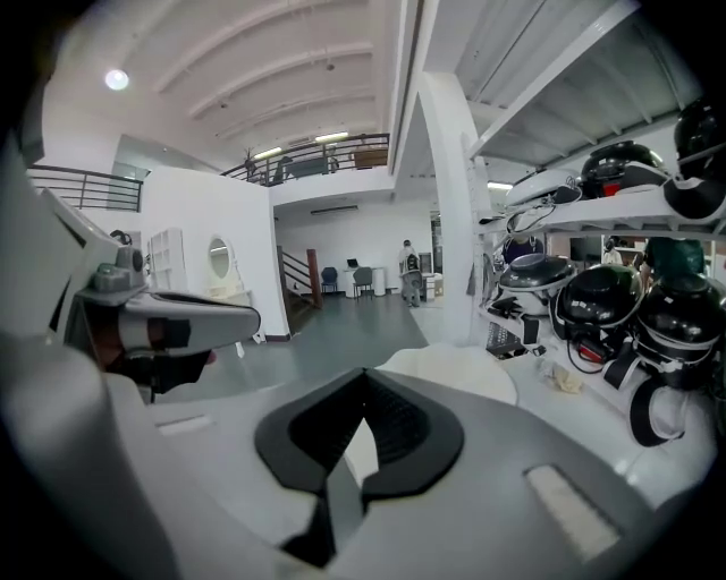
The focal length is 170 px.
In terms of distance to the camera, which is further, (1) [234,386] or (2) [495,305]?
(1) [234,386]

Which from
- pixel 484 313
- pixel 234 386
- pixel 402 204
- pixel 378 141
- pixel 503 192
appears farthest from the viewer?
pixel 402 204

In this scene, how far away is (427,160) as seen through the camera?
225.9 centimetres

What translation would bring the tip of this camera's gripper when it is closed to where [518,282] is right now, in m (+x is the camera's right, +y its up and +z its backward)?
(0.634, 0.067, -0.473)

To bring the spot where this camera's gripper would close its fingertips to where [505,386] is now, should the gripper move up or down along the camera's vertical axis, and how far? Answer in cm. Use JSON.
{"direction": "down", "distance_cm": 34.2}

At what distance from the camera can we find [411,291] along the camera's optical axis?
372.4 cm

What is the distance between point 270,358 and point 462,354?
6.175 feet

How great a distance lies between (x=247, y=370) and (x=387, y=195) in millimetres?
4282

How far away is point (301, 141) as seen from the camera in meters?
4.324

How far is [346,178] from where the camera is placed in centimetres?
287.3

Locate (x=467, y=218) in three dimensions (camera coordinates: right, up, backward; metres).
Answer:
(0.544, 0.371, -0.825)

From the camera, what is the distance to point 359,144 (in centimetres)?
296.2

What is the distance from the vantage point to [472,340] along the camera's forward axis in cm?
92.1

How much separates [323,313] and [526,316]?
300.0cm

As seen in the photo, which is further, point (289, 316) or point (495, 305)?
point (289, 316)

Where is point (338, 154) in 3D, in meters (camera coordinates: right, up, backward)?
(-0.582, 2.611, -2.901)

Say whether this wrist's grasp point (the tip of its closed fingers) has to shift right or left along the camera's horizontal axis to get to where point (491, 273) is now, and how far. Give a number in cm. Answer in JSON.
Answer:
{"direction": "right", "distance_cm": 64.3}

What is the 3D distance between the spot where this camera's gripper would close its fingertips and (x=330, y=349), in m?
1.954

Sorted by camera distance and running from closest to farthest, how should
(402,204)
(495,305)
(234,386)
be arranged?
(495,305), (234,386), (402,204)

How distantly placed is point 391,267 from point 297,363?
317.7 cm

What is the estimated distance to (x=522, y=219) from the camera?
0.427 m

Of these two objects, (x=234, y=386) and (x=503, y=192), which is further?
(x=503, y=192)

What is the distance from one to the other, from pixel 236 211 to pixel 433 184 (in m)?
3.574

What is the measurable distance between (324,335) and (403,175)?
107.74 inches

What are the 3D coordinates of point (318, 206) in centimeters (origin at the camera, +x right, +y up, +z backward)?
(-120.7, 192.7, -387.0)

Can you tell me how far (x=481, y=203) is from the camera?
0.763m

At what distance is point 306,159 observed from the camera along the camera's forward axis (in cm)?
294.8
